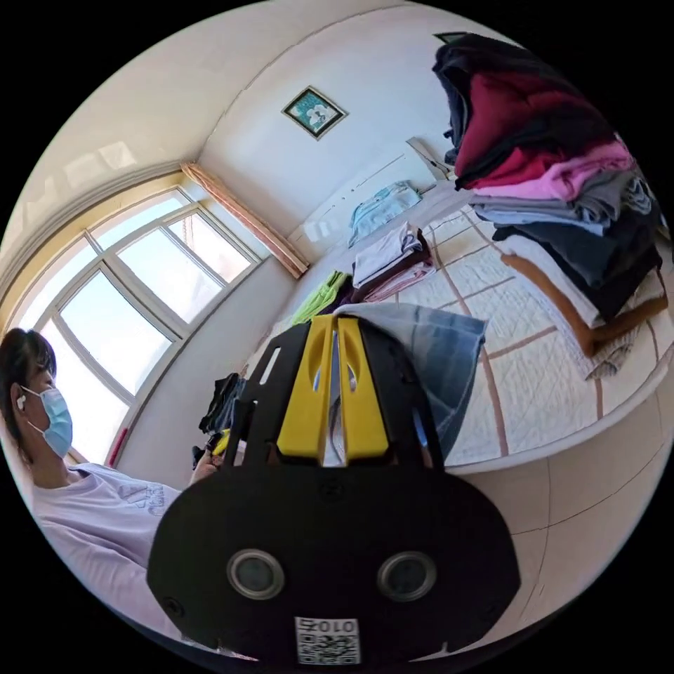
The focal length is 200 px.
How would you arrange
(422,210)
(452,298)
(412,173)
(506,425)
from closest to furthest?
(506,425)
(452,298)
(422,210)
(412,173)

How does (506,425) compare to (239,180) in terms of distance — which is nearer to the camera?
(506,425)

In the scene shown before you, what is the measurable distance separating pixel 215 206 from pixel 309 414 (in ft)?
9.779

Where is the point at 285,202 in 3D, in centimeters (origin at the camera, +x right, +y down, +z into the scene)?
(-63.9, -173.5, 200.7)

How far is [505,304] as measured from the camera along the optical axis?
13.49 inches

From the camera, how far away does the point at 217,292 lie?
5.974 ft

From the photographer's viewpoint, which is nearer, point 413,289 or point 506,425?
point 506,425

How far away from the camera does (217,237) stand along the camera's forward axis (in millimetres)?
2011

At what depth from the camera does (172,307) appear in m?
1.419

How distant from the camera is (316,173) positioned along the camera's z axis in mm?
1710

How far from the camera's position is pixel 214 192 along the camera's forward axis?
1711mm

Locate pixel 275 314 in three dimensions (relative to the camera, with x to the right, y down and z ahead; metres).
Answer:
(-0.664, -0.316, 2.039)

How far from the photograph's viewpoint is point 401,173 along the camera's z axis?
4.989 ft

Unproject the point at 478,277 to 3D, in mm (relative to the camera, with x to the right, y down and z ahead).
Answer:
(393, -186, 450)

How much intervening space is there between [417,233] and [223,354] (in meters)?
1.635

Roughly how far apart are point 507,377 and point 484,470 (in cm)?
16.1

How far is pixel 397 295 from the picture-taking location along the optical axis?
688 millimetres

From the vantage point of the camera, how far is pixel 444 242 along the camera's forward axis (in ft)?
2.239

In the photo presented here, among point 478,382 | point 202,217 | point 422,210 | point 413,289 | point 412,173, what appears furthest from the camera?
point 202,217

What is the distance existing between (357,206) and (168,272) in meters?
2.125

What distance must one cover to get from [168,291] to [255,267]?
39.21 inches

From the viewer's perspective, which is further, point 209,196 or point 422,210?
point 209,196

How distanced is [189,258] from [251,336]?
3.763 ft
